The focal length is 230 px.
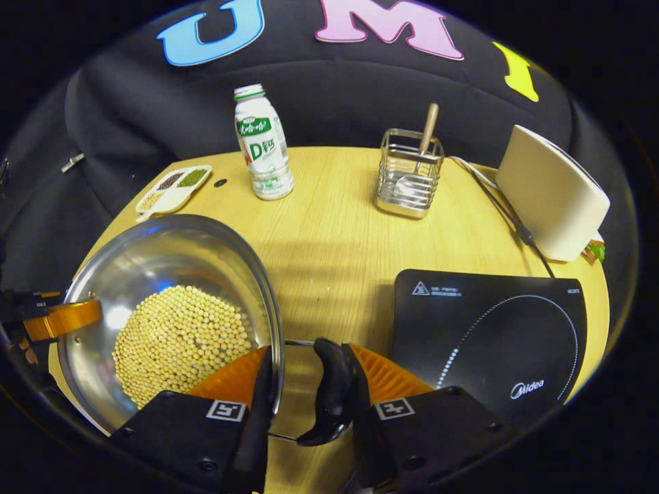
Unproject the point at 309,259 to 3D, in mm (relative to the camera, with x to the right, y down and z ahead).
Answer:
(-23, 17, 256)

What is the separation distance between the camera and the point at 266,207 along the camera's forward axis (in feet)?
1.074

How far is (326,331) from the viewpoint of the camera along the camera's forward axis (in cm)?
19.6

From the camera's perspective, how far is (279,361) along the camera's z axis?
0.106 metres

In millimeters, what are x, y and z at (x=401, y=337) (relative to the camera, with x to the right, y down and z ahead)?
(53, 72, 140)

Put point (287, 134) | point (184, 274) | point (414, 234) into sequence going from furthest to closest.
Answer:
point (287, 134) > point (414, 234) > point (184, 274)

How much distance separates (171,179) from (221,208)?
0.233m

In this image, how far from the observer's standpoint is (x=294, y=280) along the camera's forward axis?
23.8 centimetres

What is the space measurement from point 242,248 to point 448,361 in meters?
0.175

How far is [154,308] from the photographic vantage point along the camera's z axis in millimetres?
187

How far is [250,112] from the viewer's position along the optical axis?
0.218 meters

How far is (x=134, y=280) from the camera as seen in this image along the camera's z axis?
0.605ft

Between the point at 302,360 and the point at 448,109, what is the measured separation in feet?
2.242

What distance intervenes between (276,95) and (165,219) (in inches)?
19.57

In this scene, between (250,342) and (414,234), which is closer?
(250,342)

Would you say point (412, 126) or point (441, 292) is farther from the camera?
point (412, 126)

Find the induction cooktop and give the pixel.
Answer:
[491,336]

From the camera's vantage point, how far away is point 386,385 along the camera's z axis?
0.276 ft
